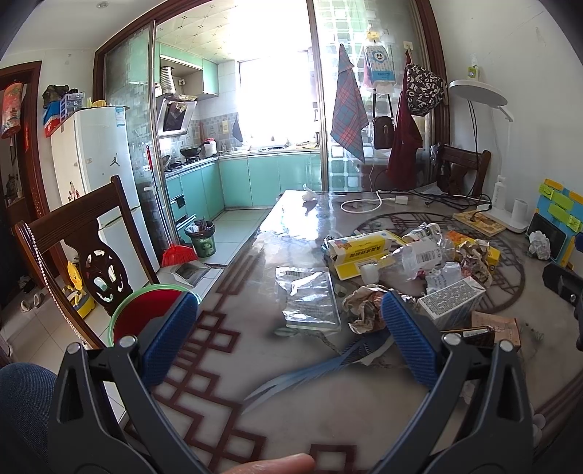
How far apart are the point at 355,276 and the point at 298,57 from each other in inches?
134.05

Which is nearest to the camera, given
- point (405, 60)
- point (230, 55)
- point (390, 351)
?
point (390, 351)

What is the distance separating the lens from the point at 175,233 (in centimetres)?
169.0

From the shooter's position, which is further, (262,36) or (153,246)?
(262,36)

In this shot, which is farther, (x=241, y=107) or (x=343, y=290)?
(x=241, y=107)

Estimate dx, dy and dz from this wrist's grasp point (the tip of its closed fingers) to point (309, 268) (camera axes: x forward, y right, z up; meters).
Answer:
(0.255, 0.033, -0.035)

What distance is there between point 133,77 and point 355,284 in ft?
7.06

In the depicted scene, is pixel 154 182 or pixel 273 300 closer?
pixel 273 300

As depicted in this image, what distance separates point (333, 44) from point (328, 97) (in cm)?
36.6

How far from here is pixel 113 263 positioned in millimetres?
527

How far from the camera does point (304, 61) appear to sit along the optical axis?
2578 millimetres

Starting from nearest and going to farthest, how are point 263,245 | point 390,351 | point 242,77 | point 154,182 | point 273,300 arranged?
point 390,351
point 273,300
point 263,245
point 154,182
point 242,77

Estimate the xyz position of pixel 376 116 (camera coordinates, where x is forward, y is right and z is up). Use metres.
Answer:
(1.077, 0.479, 0.629)

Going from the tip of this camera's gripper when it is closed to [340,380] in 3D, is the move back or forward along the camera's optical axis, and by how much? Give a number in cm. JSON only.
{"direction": "forward", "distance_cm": 6.4}

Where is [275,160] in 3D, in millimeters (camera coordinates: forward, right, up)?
(2726, -191, 859)

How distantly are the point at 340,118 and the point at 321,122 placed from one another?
0.12 m

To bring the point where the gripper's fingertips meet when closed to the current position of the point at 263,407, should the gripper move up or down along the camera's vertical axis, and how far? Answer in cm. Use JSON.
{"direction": "down", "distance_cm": 14.4}

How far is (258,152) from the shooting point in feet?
8.94

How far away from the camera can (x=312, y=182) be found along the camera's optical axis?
109.04 inches

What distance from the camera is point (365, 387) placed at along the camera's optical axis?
18.1 cm

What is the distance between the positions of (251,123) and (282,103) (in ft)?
1.80

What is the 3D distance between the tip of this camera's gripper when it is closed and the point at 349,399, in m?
0.15

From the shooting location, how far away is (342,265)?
0.36 meters

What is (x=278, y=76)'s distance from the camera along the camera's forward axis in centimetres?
273.4

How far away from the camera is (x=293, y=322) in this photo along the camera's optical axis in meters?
0.28

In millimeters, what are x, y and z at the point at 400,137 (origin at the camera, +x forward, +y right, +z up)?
(1017, 585, 482)

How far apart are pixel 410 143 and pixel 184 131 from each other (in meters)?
2.80
